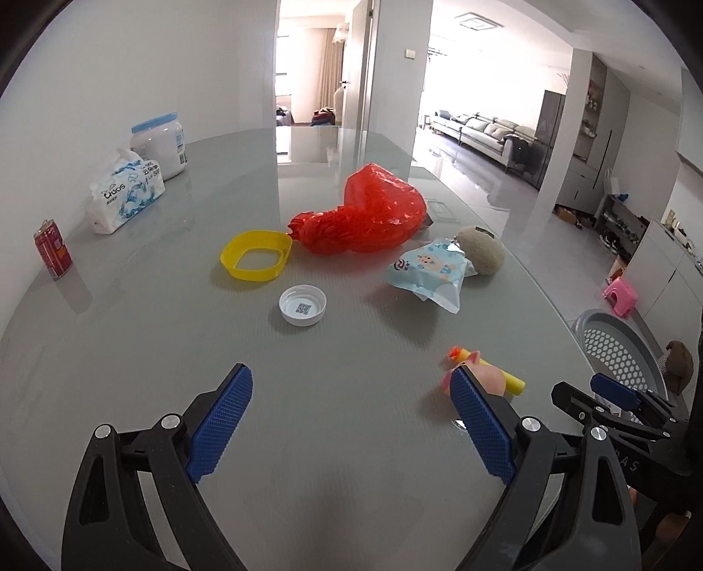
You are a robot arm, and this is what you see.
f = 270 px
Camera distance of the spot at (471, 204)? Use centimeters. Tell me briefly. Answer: Relative to the camera, the spot at (471, 204) sits at a depth of 239.7 centimeters.
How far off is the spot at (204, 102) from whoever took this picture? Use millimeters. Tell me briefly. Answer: The camera is separated from the spot at (204, 102) by 1334 millimeters.
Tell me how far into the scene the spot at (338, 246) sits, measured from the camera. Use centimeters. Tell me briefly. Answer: The spot at (338, 246) sits 28.2 centimeters from the camera.
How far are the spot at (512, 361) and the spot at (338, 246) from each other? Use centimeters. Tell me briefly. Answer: The Euclidean distance from the spot at (512, 361) to the spot at (338, 246) measures 21.0 centimeters.
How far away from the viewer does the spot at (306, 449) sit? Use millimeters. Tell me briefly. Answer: The range from the camera to the spot at (306, 449) is 153 millimeters.
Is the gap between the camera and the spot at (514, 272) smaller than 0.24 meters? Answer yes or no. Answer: No
